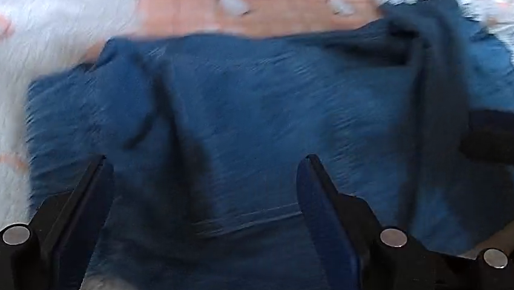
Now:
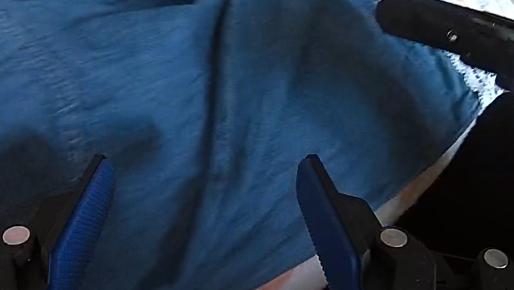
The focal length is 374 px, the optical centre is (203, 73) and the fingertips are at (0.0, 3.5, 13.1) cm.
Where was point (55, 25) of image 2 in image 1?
[331, 69]
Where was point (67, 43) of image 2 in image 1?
[342, 82]
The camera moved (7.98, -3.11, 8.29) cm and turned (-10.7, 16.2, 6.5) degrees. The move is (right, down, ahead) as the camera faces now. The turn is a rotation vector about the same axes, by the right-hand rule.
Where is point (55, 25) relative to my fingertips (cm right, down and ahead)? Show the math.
In image 1: (331, 69)
Lens distortion: too large to triangulate
Depth by eye ≈ 16.3 cm
Right of the camera ≈ -6.9 cm
Down from the camera ≈ -2.2 cm
Offset = (right, down, depth) − fingertips = (-6.9, -2.2, 16.3) − (0.0, 3.5, 13.1) = (-6.9, -5.7, 3.2) cm
Between the fingers? no
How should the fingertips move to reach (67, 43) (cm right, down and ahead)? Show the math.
In image 1: (342, 82)
Lens distortion: too large to triangulate
Depth by eye ≈ 16.3 cm
Right of the camera ≈ -6.2 cm
Down from the camera ≈ -1.4 cm
Offset = (right, down, depth) − fingertips = (-6.2, -1.4, 16.3) − (0.0, 3.5, 13.1) = (-6.2, -4.9, 3.2) cm
Between the fingers? no
